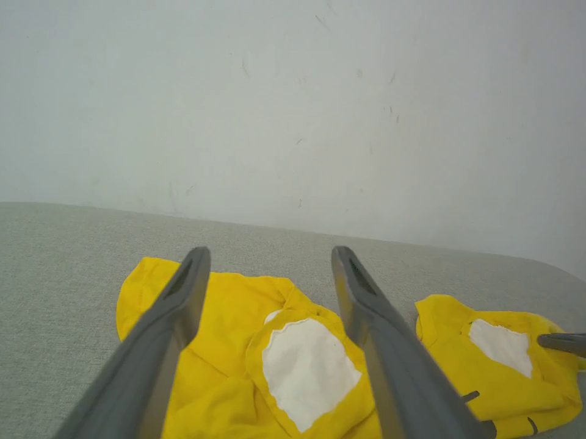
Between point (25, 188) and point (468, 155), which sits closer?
point (25, 188)

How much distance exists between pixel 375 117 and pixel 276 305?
446 mm

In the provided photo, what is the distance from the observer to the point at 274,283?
0.297 meters

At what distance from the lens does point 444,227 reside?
72.2 cm

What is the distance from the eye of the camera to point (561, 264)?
83.1 cm

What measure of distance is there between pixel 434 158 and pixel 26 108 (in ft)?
2.551

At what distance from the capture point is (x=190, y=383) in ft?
0.683

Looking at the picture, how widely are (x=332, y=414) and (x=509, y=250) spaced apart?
2.627ft

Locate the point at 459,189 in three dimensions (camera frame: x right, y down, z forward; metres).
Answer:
(0.369, -0.065, 0.679)

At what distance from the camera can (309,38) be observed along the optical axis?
0.505 meters

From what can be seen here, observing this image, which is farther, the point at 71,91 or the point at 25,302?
the point at 71,91

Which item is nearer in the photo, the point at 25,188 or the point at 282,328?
the point at 282,328

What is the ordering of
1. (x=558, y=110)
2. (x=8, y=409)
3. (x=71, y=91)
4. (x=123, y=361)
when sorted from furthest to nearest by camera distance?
(x=558, y=110)
(x=71, y=91)
(x=8, y=409)
(x=123, y=361)

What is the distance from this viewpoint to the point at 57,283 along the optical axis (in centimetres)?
27.1

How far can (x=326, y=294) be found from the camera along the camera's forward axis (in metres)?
0.330

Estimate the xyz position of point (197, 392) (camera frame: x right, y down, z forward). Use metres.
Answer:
(-0.065, 0.118, 0.202)

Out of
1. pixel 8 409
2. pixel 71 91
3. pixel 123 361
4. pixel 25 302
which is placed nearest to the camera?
pixel 123 361

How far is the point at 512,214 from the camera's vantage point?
0.731 meters

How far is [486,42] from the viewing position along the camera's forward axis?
0.546 metres

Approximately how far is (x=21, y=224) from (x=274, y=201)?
0.412m

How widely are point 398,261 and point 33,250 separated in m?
0.459

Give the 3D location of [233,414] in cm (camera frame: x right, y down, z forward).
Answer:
(-3.4, 11.0, 16.9)

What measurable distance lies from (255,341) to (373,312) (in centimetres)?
16.1
